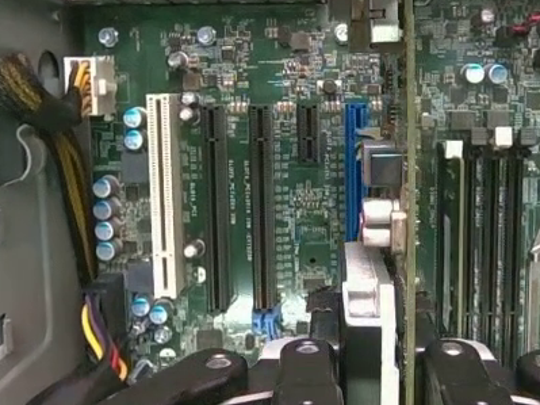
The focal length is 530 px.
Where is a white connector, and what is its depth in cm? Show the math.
Position in the image: (164, 152)
Edge pixels: (162, 94), (169, 297)
Span in pixels = √((169 - 162)² + (297 - 94)²) = 203 px
Actual span ≈ 8.5 cm
Distance = focal length · actual span / span in pixels = 530 · 8.5 / 203 = 22.2 cm
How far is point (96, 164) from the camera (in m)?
0.232
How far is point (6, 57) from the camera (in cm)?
16.6
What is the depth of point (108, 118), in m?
0.227
